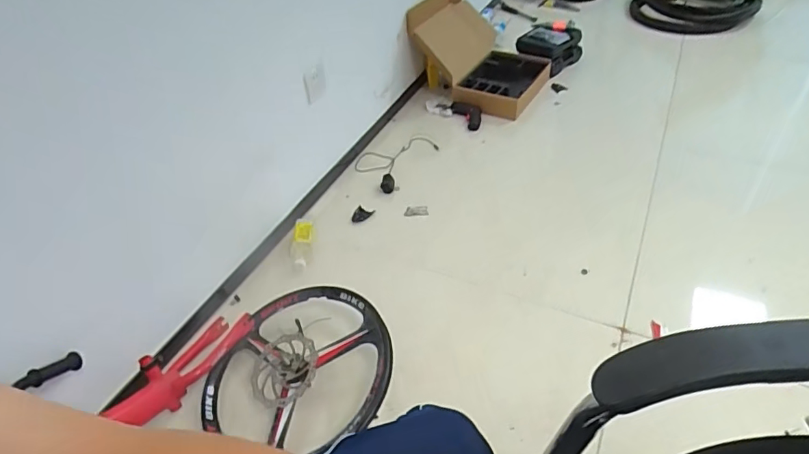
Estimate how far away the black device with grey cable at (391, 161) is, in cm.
173.2
